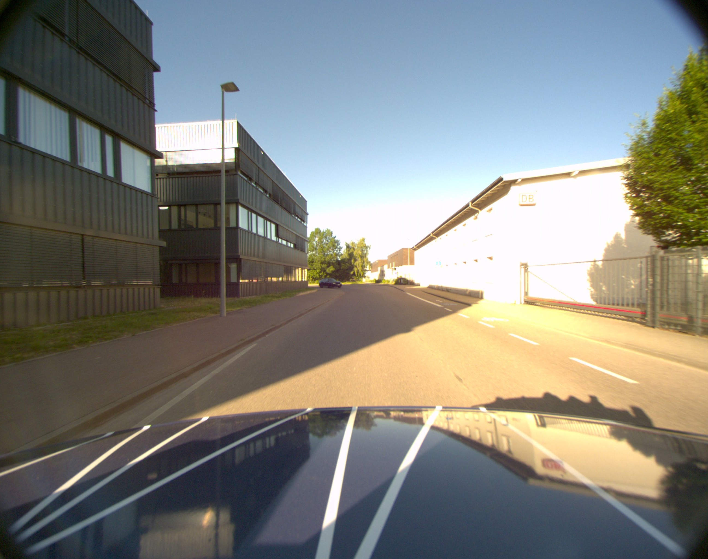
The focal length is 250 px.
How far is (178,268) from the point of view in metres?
16.2

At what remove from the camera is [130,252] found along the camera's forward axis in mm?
8728

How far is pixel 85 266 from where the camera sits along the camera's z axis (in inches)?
290

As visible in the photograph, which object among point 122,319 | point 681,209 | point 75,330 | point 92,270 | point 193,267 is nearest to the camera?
point 681,209

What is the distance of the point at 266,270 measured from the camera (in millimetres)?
19691

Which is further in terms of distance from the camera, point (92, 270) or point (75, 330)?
point (92, 270)

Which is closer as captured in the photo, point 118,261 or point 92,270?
point 92,270

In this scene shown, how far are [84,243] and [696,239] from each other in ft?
53.8

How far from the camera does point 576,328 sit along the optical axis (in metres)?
7.88

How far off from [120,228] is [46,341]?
443 cm

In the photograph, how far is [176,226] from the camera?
1612cm

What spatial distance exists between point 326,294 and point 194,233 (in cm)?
1248

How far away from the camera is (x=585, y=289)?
12823 mm

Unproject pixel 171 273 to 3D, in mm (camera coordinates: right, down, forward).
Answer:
(-12033, -562, 16303)

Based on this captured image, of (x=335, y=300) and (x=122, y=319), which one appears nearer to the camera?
(x=122, y=319)

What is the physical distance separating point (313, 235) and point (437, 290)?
40.2 meters

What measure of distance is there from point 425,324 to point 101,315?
1060cm

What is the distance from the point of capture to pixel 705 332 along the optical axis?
5.72 meters

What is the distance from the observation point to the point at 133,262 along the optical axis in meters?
8.82

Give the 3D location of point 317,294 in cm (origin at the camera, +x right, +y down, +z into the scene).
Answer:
(-372, 118, 2457)

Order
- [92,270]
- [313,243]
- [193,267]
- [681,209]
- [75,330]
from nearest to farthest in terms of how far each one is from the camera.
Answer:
[681,209] < [75,330] < [92,270] < [193,267] < [313,243]

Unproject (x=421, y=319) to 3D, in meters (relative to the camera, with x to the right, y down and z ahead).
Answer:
(2.65, 1.49, 9.96)

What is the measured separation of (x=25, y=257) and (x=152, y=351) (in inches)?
163
